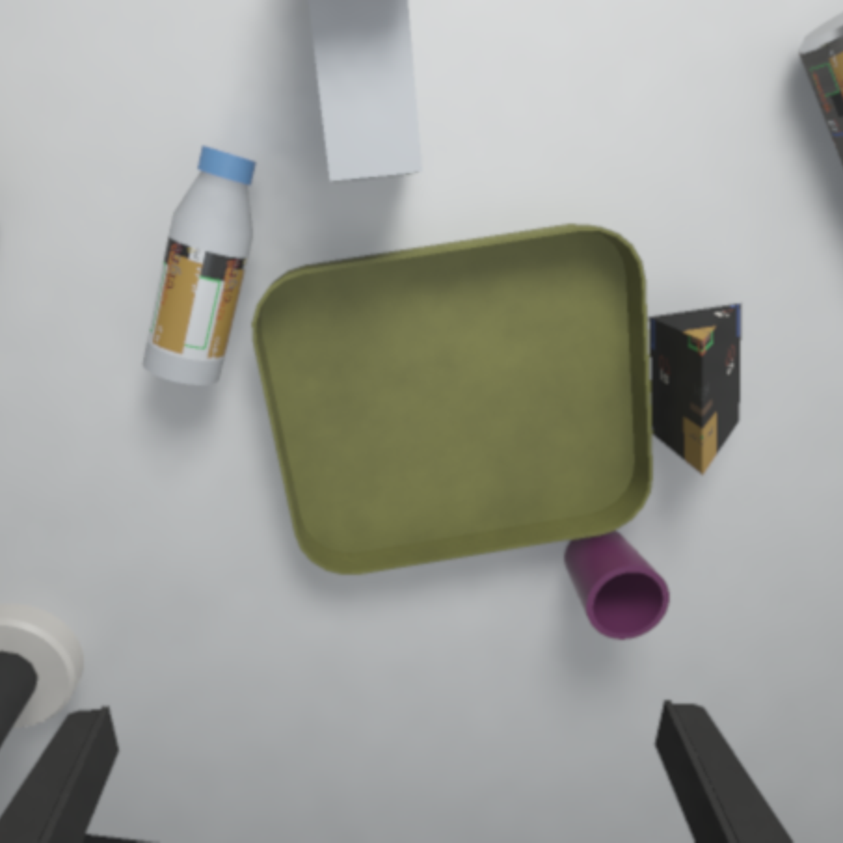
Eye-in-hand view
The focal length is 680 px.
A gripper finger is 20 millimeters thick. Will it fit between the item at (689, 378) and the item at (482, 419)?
Nope.
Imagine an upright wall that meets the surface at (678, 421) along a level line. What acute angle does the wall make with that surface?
0 deg.
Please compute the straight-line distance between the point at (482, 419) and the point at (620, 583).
158 millimeters.
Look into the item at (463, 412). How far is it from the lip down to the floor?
25 millimeters.
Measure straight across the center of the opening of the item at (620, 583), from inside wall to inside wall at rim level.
46 millimeters.
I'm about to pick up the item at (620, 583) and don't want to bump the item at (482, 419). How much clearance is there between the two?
8 millimeters.
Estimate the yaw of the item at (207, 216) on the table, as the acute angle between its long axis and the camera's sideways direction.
73 deg.
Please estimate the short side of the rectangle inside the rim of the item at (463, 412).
198 millimeters.
